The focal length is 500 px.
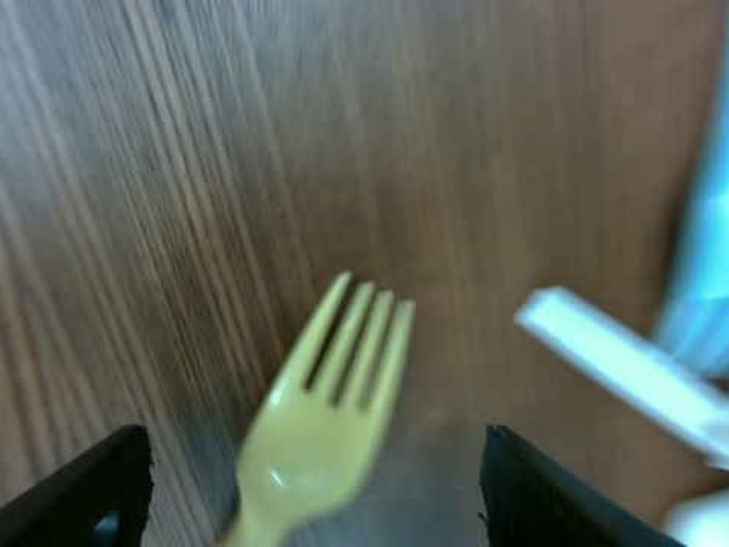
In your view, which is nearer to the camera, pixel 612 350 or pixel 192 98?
pixel 192 98

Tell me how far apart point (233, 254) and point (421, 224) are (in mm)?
38

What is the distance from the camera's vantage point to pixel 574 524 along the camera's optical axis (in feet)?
0.21

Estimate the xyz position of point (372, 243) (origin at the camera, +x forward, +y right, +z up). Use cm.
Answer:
(10.1, 0.1, 0.6)

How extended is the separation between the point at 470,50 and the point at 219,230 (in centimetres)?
5.9

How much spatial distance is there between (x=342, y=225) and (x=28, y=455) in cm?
8.3

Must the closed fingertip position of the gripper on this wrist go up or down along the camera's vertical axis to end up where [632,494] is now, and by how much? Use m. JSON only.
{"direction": "down", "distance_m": 0.021}

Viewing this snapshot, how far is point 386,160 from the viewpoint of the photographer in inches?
3.82

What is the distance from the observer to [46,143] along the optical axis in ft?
0.28

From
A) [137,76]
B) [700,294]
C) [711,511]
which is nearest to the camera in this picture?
[137,76]

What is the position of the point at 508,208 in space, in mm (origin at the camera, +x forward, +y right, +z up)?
(104, 29, 13)

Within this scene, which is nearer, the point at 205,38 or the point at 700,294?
the point at 205,38

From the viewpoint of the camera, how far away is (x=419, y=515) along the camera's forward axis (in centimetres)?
11.9

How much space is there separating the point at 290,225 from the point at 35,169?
49mm

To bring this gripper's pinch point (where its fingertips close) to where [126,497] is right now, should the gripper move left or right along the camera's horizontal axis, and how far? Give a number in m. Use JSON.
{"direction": "left", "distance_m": 0.031}

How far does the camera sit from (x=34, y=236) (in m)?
0.09

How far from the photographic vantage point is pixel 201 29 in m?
0.09

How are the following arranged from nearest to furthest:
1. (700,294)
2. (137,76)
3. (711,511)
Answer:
(137,76)
(700,294)
(711,511)

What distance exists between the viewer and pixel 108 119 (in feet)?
0.28

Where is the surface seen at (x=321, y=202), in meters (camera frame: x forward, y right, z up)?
(0.097, -0.009, 0.014)

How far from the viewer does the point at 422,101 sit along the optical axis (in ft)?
0.31

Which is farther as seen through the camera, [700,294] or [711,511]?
[711,511]

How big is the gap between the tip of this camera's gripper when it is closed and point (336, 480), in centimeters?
1.9

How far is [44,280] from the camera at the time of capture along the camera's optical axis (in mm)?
91

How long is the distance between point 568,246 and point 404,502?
0.227ft

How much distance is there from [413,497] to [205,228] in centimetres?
7.9

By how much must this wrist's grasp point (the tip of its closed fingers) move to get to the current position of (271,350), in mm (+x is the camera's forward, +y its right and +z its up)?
(8, -10, 18)
